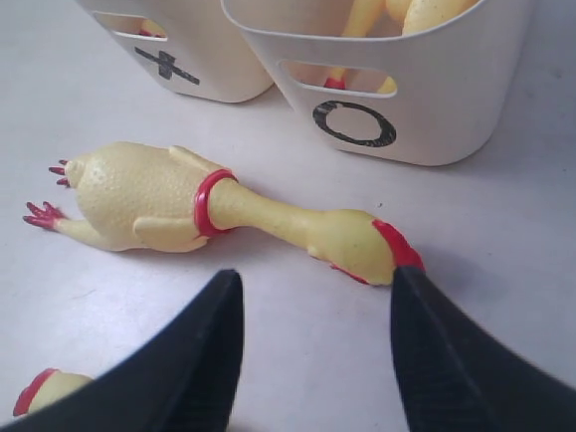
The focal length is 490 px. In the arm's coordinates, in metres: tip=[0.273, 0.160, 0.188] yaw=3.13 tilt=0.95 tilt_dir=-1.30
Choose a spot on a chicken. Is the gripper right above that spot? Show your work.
Chicken: pixel (166, 200)
Where the gripper would land: (431, 400)
Gap right in the picture ≈ -0.170 m
Gap up in the picture ≈ 0.131 m
Picture right, in the arm's axes = (cos(yaw), sin(yaw)) = (cos(3.13), sin(3.13)) = (-1.000, 0.012)
Picture up, in the arm's axes = (-sin(yaw), cos(yaw)) = (-0.012, -1.000)
Move = gap right × picture right + gap up × picture up = -0.170 × (-1.000, 0.012) + 0.131 × (-0.012, -1.000) = (0.168, -0.133) m
Target = tip + move = (0.273, 0.160) + (0.168, -0.133) = (0.441, 0.027) m
Length of the move = √(0.168² + (-0.133)²) = 0.214 m
Lined up (within 0.02 m)? 0.214 ≥ 0.02, so no
